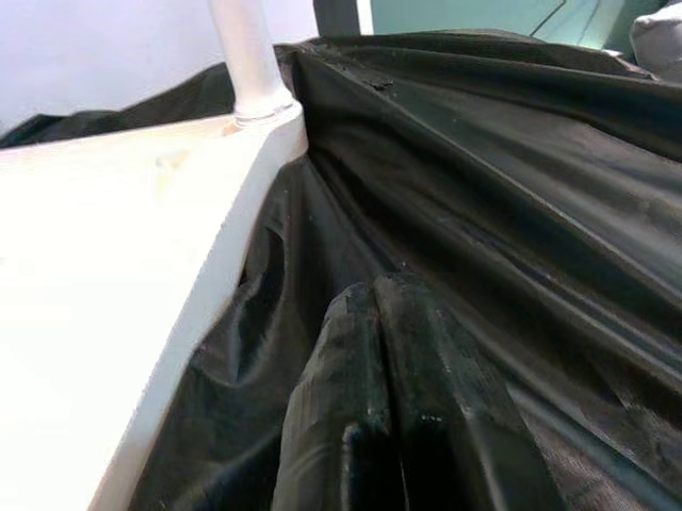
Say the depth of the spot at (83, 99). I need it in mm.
about 484 mm
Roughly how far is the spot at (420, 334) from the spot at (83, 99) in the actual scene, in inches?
about 21.6 in
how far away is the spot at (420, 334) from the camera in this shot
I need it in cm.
about 6.6 cm
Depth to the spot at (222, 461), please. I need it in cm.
about 11.8 cm
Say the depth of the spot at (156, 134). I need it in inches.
about 12.8 in
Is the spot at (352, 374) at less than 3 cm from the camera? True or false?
false
